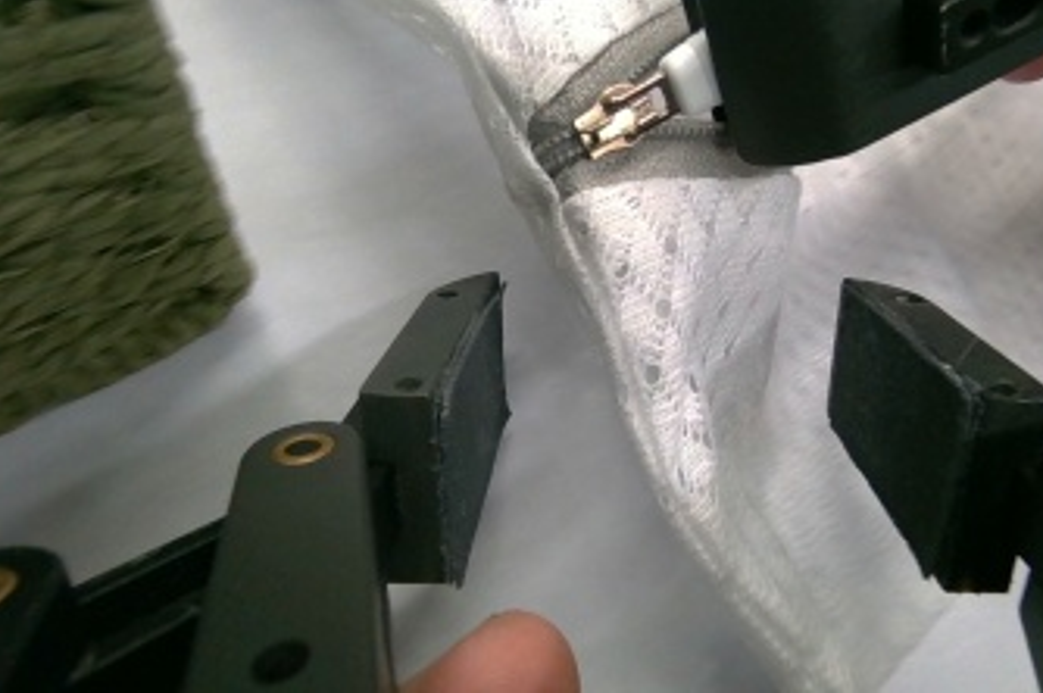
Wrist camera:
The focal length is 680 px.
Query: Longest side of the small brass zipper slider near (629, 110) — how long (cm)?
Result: 1.3 cm
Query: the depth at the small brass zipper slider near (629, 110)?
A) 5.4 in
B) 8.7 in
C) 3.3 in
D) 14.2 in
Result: C
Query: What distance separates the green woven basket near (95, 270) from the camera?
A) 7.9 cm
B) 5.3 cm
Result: A
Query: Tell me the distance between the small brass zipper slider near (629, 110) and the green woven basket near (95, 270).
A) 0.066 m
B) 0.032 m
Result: A
